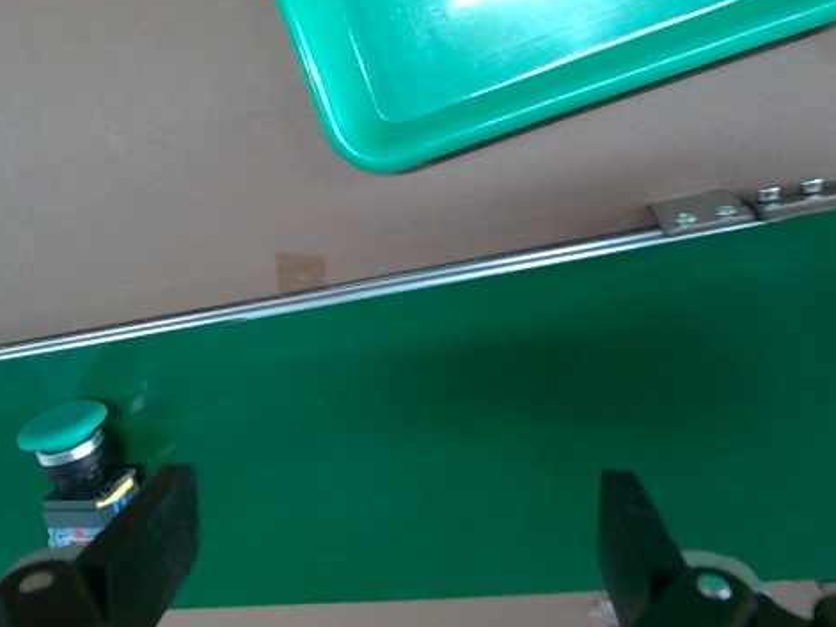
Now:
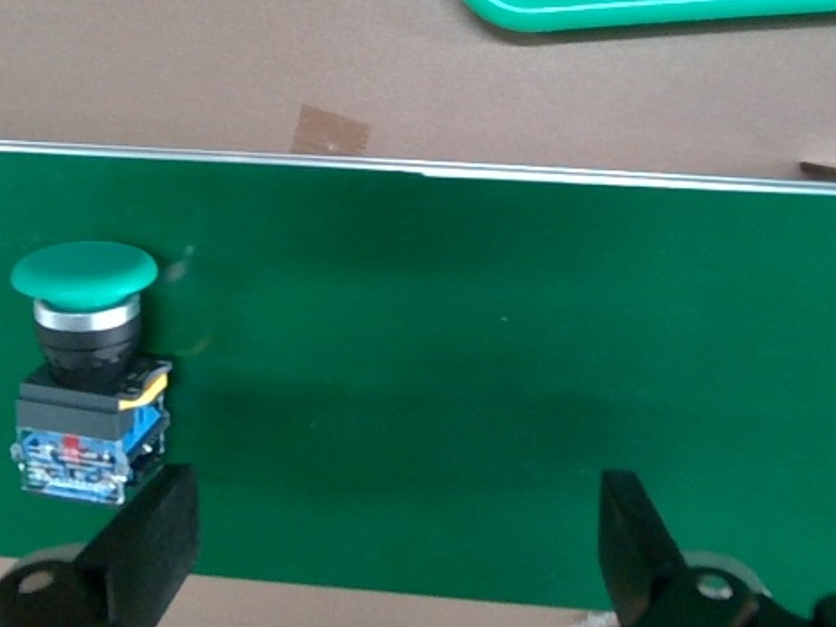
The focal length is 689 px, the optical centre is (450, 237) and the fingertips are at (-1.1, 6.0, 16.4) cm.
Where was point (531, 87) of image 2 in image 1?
[428, 200]
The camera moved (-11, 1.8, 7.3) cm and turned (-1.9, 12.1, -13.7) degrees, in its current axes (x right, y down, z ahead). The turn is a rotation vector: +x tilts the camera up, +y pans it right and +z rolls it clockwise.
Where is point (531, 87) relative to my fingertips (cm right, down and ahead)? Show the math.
In image 1: (428, 200)
Lens distortion: small
With the camera's turn undone = (428, 200) rotated by (1.9, -12.1, 13.7) degrees = (293, 154)
Disparity in x = 293 - 531 = -238 px
Pixels from centre = 293 - 450 = -157 px
Depth = (focal length × move right - pixels from centre × move ahead) / disparity = (689 × (-11) - (-157) × 7.3) / (-238) = (-7579 - (-1146.1)) / (-238) = -6432.9 / (-238) = 27.0 cm
Right of the camera = (x - centre x) × depth / focal length = (531 - 450) × 27.0 / 689 = 3.2 cm
Down from the camera = (y - centre y) × depth / focal length = (87 - 237) × 27.0 / 689 = -5.9 cm
Offset = (right, down, depth) - fingertips = (3.2, -5.9, 27.0) - (-1.1, 6.0, 16.4) = (4.3, -11.9, 10.6) cm
Would closing now pinch that exact spot? no
